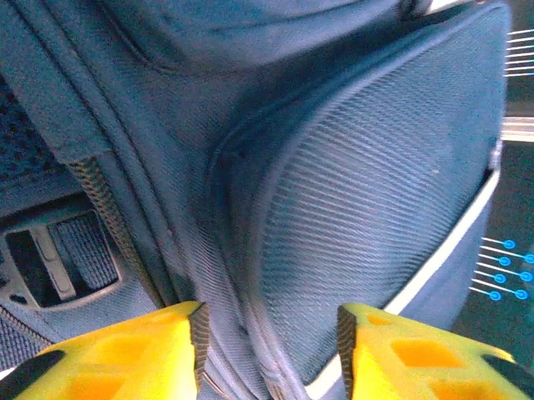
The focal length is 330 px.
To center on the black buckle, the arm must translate left.
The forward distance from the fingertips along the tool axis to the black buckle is 6 millimeters.
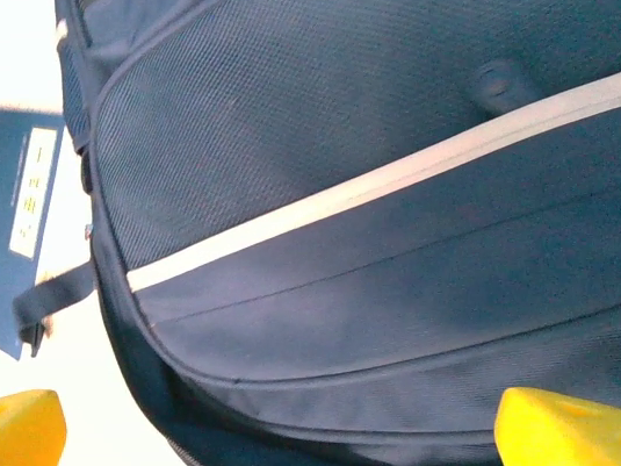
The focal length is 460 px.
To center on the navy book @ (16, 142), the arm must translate left.
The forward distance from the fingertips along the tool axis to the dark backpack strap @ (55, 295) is 192 millimeters.
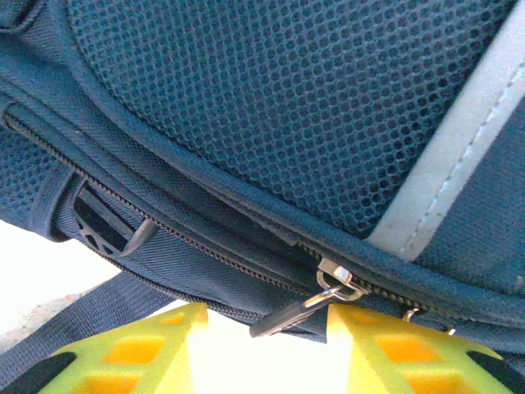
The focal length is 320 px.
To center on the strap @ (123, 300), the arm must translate left.
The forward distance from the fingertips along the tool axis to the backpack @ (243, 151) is 10 millimeters.
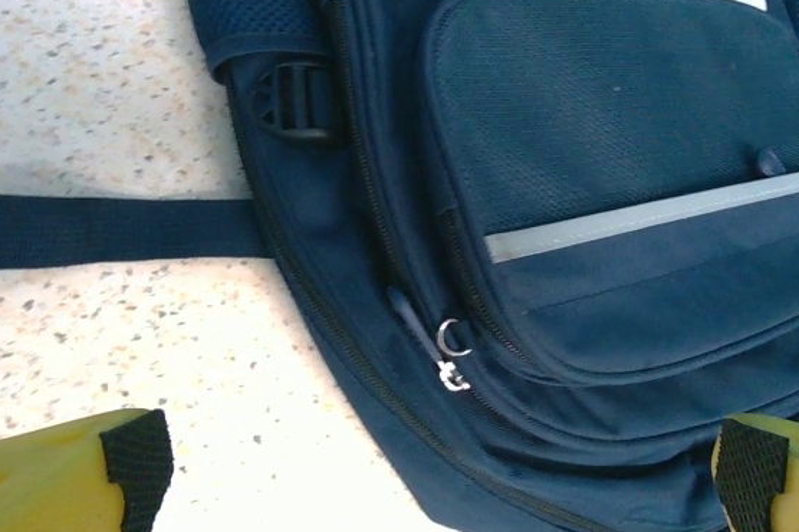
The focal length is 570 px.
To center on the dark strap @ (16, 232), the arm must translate left.
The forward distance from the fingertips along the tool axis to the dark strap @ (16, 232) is 105 millimeters.
